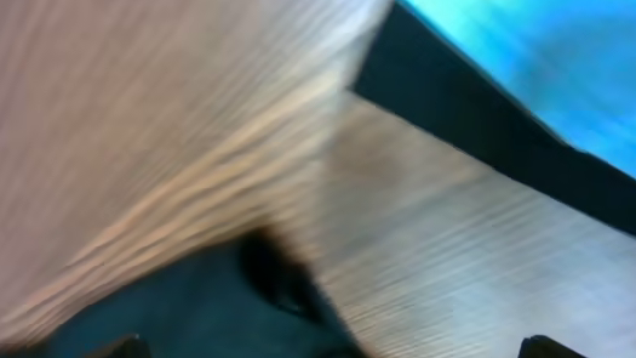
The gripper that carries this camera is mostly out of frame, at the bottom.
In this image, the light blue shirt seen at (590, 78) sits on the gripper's right.
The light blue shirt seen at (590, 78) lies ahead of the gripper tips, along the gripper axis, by 6cm.
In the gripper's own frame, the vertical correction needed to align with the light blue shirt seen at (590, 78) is 6cm up.
